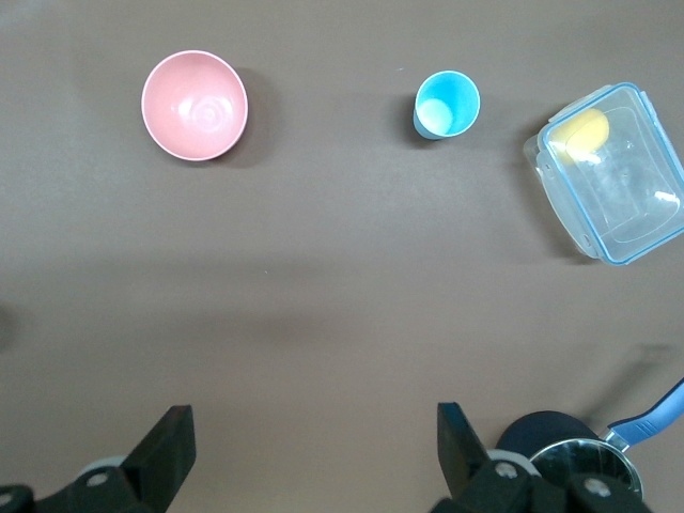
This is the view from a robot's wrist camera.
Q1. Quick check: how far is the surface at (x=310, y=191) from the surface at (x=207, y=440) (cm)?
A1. I'd say 40.6 cm.

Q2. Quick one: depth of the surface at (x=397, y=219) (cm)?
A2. Somewhere near 58.4 cm.

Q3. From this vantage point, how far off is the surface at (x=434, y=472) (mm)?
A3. About 627 mm from the camera.

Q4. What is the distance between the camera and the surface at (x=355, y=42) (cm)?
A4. It's roughly 55.7 cm from the lens.

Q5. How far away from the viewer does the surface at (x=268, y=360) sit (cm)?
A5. I'd estimate 60.8 cm.

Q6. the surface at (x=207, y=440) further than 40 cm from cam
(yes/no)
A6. Yes.

